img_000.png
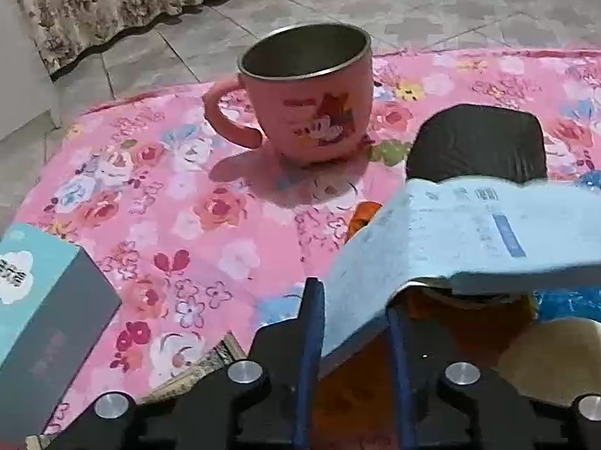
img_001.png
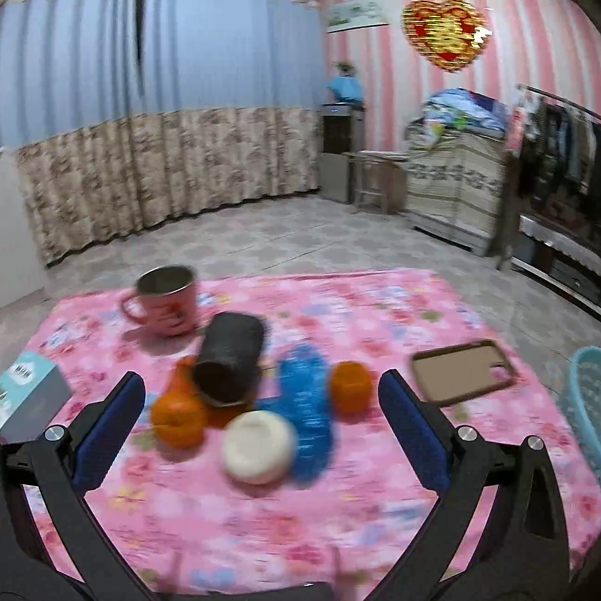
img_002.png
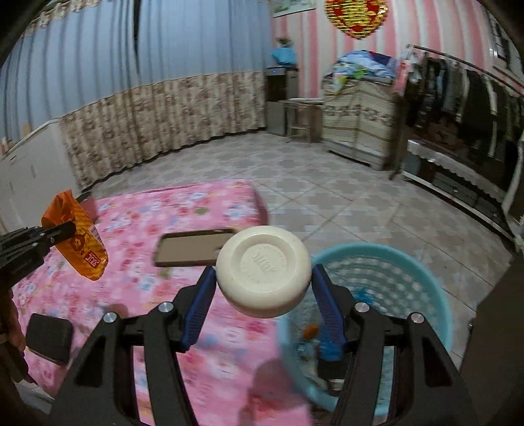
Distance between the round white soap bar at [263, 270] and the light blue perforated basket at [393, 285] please Roughly 289 millimetres
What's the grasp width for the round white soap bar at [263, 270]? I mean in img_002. Roughly 57 millimetres
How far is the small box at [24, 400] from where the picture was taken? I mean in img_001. Roughly 195 millimetres
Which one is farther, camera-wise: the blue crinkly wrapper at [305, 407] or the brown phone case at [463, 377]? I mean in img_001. The brown phone case
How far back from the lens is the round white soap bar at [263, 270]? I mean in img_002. Roughly 113 millimetres
